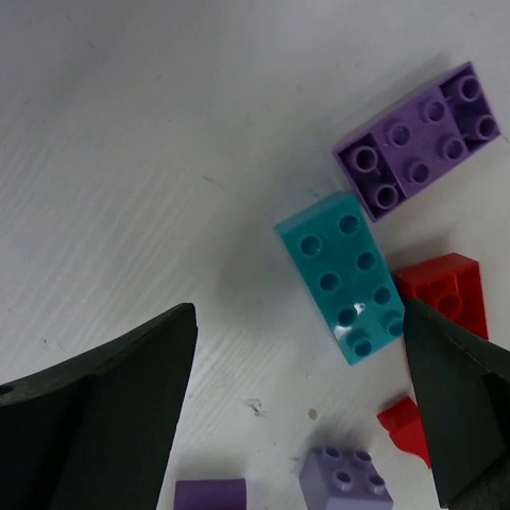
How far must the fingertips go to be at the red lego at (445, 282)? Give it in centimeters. 6.5 cm away.
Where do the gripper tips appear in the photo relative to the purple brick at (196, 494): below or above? In the photo, the gripper tips are above the purple brick at (196, 494).
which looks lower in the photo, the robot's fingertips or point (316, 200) The robot's fingertips are lower in the photo.
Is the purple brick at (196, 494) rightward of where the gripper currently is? No.
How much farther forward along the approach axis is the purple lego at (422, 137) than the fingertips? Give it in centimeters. Around 5.5 cm to go.
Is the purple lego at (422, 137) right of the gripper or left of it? Right, judging by the image.
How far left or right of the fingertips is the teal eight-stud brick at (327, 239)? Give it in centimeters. About 1.0 cm right.
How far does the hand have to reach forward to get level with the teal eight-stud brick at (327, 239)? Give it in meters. 0.024 m along the approach axis.
